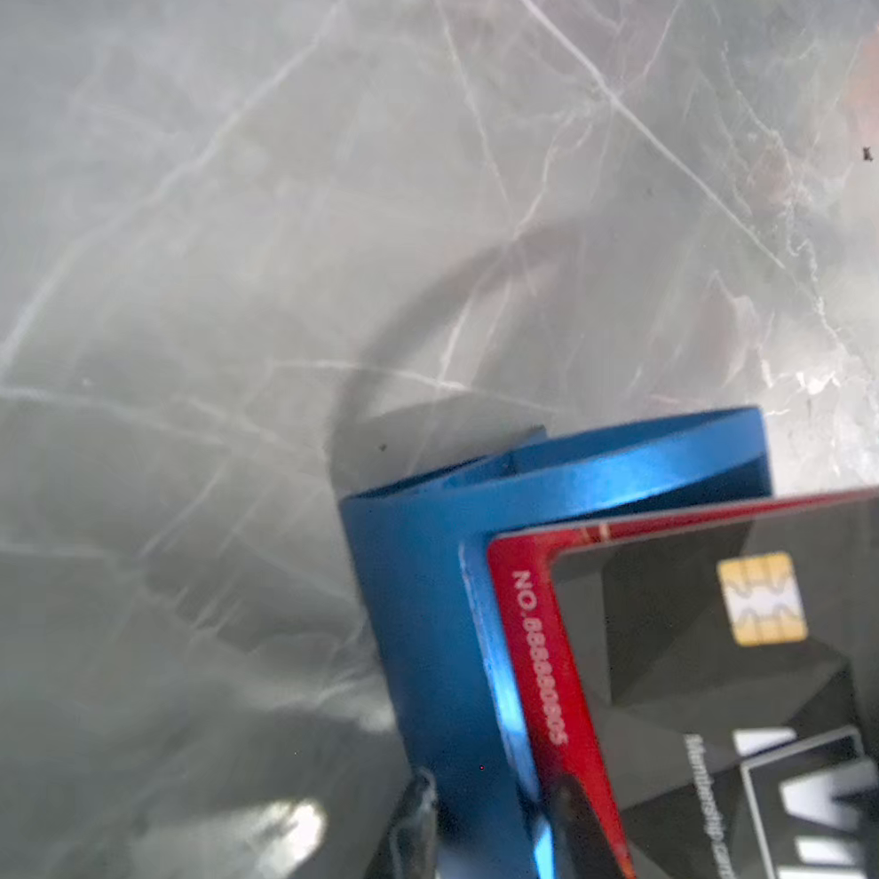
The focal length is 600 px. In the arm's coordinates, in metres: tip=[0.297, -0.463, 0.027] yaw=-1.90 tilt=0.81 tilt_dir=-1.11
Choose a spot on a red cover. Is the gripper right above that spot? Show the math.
Red cover: at (561, 715)
Spot straight below the gripper: (471, 777)
Offset right in the image ≈ -0.003 m
Offset up in the image ≈ 0.018 m
Image right, in the arm's axes = (cos(yaw), sin(yaw)) = (cos(-1.90), sin(-1.90)) = (-0.323, -0.946)
Image up, in the arm's axes = (-sin(yaw), cos(yaw)) = (0.946, -0.323)
Move = offset right × image right + offset up × image up = -0.003 × (-0.323, -0.946) + 0.018 × (0.946, -0.323) = (0.018, -0.003) m
Target = tip + move = (0.297, -0.463) + (0.018, -0.003) = (0.315, -0.466) m
Distance to move = √(0.018² + (-0.003)²) = 0.018 m
Lined up (within 0.02 m)? 0.018 < 0.02, so yes
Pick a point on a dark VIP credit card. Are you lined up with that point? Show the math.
Dark VIP credit card: at (804, 655)
Spot straight below the gripper: (471, 777)
Offset right in the image ≈ 0.016 m
Offset up in the image ≈ 0.027 m
Image right, in the arm's axes = (cos(yaw), sin(yaw)) = (cos(-1.90), sin(-1.90)) = (-0.323, -0.946)
Image up, in the arm's axes = (-sin(yaw), cos(yaw)) = (0.946, -0.323)
Move = offset right × image right + offset up × image up = 0.016 × (-0.323, -0.946) + 0.027 × (0.946, -0.323) = (0.020, -0.024) m
Target = tip + move = (0.297, -0.463) + (0.020, -0.024) = (0.317, -0.487) m
Distance to move = √(0.020² + (-0.024)²) = 0.031 m
Lined up (within 0.02 m)? 0.031 ≥ 0.02, so no
